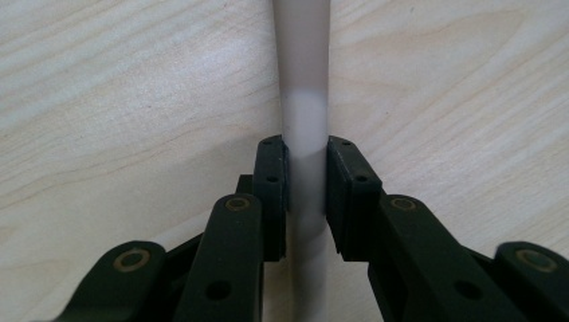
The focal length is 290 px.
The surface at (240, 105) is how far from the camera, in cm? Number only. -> 11.0
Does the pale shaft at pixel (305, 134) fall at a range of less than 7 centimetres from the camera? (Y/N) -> N
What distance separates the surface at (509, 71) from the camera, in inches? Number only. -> 4.5
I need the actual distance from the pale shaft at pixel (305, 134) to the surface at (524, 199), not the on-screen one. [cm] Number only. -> 9.7
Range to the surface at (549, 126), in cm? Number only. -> 11.6
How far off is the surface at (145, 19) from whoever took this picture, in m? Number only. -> 0.108
